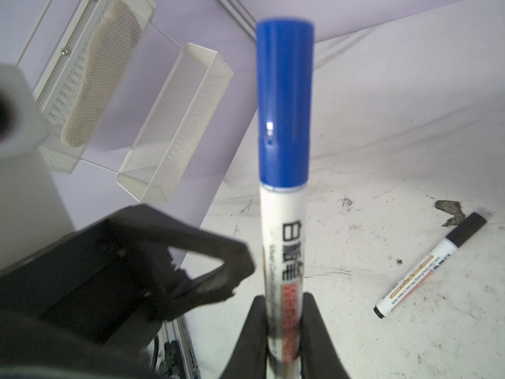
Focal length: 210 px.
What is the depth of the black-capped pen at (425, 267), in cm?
20.0
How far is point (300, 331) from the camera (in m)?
0.067
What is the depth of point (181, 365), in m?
0.444
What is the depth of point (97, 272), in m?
0.108
